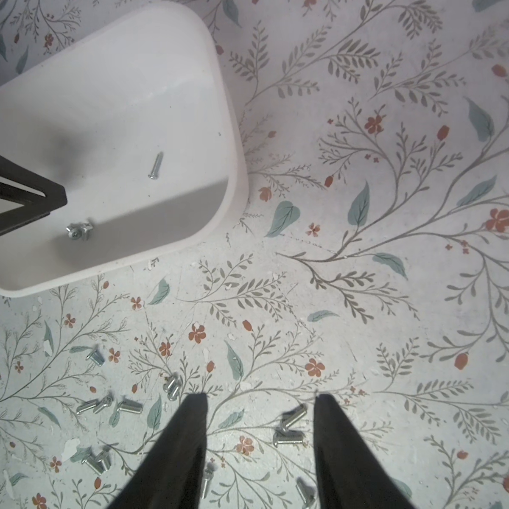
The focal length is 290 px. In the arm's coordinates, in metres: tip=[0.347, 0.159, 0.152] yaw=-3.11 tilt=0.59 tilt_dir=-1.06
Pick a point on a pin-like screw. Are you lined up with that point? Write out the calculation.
Pin-like screw: at (88, 405)
Spot straight below the gripper: (310, 326)
Offset right in the picture ≈ -0.220 m
Offset up in the picture ≈ -0.087 m
Picture right, in the arm's axes = (cos(yaw), sin(yaw)) = (cos(-3.11), sin(-3.11)) = (-1.000, -0.032)
Picture up, in the arm's axes = (-sin(yaw), cos(yaw)) = (0.032, -1.000)
Move = offset right · picture right + offset up · picture up = -0.220 · (-1.000, -0.032) + (-0.087) · (0.032, -1.000) = (0.217, 0.094) m
Goal = tip + move = (0.347, 0.159) + (0.217, 0.094) = (0.564, 0.253) m
Distance to move = √(0.217² + 0.094²) = 0.236 m
Lined up (within 0.02 m)? 0.236 ≥ 0.02, so no
